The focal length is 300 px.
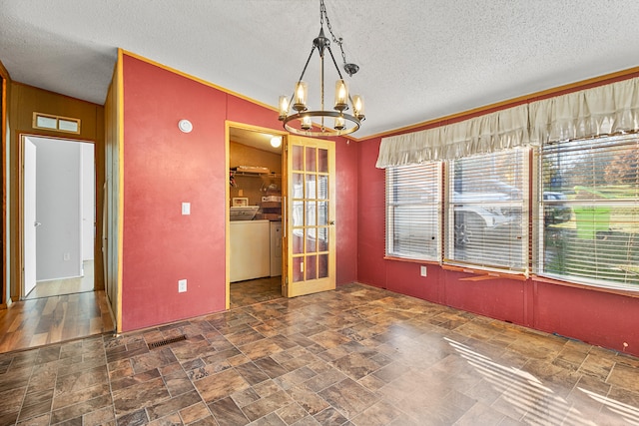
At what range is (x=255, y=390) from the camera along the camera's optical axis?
2.00 meters

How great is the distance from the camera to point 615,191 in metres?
2.53

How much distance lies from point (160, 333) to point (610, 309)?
404 centimetres

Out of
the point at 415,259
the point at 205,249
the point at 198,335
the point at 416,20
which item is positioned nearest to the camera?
the point at 416,20

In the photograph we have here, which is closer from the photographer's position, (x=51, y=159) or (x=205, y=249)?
(x=205, y=249)

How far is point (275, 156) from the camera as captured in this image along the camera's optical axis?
6277 millimetres

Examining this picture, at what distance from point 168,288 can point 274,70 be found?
2.48 m

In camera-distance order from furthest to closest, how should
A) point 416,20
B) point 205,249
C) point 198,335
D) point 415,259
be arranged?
point 415,259, point 205,249, point 198,335, point 416,20

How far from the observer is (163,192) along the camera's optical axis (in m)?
3.11

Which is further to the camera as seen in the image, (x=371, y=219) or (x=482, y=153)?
(x=371, y=219)

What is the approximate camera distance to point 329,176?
4426 mm

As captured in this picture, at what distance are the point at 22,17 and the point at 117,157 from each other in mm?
1212

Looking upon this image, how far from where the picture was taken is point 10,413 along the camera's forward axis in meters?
1.76

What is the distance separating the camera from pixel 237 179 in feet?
19.2

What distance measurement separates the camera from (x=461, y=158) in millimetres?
3502

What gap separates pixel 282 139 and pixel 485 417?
11.7 feet

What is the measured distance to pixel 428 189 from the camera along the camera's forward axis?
12.9 ft

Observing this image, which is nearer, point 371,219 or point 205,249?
point 205,249

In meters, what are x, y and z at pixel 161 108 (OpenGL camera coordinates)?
(-1.62, 1.07, -3.08)

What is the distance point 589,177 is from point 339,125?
228 cm

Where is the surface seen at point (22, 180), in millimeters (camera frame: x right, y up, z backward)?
(-3778, 419, -3826)

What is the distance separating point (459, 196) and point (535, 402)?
225 centimetres

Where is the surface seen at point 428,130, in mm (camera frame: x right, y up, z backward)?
(1379, 1045, -3793)
